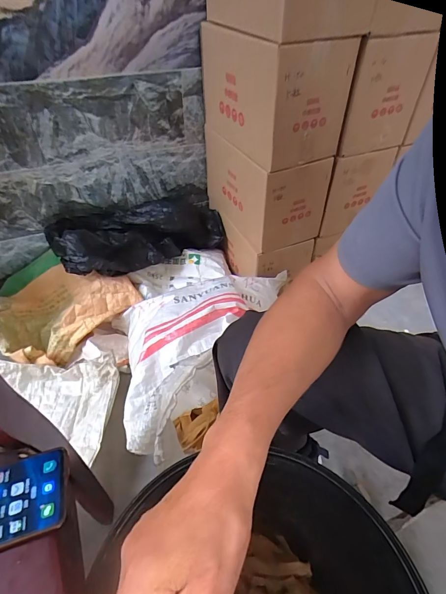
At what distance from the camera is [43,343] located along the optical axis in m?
0.979

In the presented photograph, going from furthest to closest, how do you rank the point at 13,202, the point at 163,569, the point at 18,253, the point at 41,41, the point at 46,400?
the point at 18,253, the point at 13,202, the point at 46,400, the point at 41,41, the point at 163,569

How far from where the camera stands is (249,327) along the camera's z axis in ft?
1.427

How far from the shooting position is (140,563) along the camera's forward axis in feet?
0.640

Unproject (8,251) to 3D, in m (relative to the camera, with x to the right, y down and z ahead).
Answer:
(-0.661, -0.140, 1.031)

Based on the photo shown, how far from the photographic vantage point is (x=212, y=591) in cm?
19.0

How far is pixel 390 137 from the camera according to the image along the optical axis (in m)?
0.879

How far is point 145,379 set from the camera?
2.391 ft

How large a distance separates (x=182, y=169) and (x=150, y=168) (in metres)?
0.117

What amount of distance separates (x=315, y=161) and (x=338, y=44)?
235mm

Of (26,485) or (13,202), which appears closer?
(26,485)

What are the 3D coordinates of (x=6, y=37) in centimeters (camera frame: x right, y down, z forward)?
(-43.7, -52.4, 67.5)

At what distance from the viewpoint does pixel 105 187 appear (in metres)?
1.044

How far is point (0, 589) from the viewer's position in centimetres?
28.2

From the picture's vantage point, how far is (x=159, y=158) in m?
1.078

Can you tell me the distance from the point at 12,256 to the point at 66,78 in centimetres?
54.4

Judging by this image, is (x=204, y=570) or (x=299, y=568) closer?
(x=204, y=570)

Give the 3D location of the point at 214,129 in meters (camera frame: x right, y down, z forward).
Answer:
(-0.026, -0.509, 1.016)

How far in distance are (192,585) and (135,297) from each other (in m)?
0.837

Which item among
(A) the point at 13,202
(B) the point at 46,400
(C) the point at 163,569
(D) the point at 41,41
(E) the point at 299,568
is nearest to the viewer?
(C) the point at 163,569

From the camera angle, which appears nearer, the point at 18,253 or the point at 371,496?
the point at 371,496

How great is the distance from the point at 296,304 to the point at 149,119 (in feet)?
2.950

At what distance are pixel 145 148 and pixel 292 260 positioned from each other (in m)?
0.575
